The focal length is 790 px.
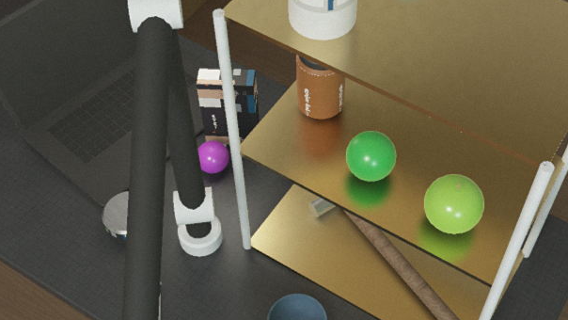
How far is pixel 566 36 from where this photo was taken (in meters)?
0.862

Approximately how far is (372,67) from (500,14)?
0.170m

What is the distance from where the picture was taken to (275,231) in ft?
4.324

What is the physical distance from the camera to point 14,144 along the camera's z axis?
1449 millimetres

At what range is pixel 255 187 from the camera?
1.379 meters

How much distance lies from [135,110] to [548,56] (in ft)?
1.527

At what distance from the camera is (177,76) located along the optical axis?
1017 millimetres

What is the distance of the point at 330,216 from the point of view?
133.1 centimetres

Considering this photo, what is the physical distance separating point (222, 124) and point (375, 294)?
0.394 metres

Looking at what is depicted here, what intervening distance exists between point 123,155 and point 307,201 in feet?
1.106

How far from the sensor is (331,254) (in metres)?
1.289

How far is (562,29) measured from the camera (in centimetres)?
86.8

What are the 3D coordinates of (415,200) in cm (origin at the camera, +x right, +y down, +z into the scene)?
(17.4, 5.3, 104.3)

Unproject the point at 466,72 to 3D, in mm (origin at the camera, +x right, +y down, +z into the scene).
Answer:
(194, -92, 833)

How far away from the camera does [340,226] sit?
4.330 feet

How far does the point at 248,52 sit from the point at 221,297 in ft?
4.628

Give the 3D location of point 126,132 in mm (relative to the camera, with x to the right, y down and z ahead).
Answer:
(-282, -50, 1443)
